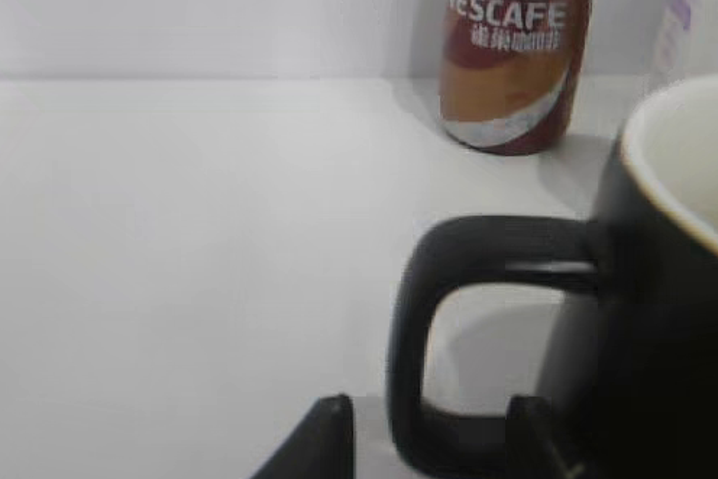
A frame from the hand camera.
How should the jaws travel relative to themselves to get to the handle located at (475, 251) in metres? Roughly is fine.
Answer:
right: 0.01, up: 0.04, back: 0.00
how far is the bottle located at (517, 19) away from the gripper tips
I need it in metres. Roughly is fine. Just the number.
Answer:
0.18
